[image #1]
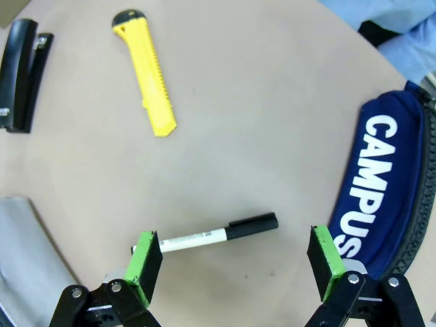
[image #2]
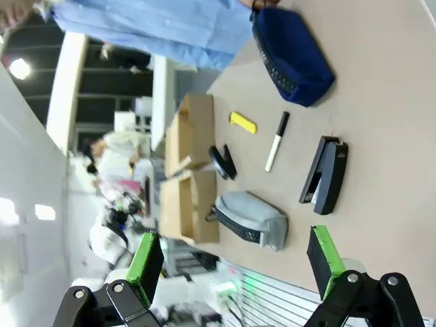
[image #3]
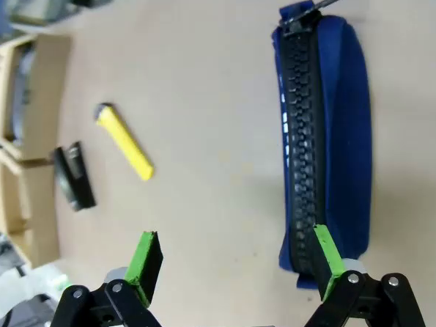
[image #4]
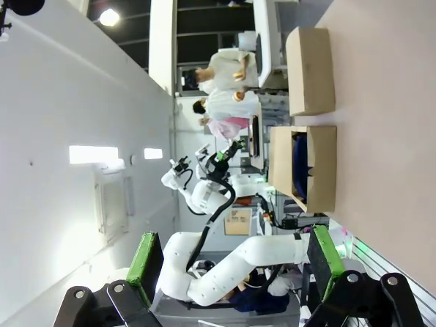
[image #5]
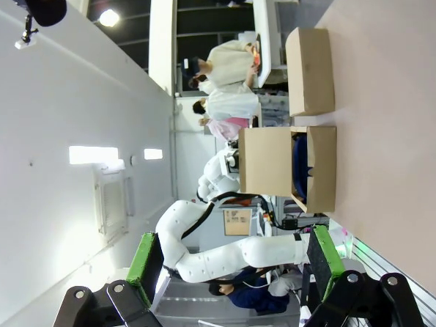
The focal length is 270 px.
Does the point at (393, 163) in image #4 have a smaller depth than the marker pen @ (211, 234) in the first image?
no
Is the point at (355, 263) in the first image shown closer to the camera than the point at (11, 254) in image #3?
yes
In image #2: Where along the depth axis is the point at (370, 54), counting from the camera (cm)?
31.3 cm
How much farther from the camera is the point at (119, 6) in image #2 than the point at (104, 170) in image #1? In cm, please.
38.0 cm
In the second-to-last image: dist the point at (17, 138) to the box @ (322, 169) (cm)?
196.2 cm
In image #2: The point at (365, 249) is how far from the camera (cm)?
32.4 cm
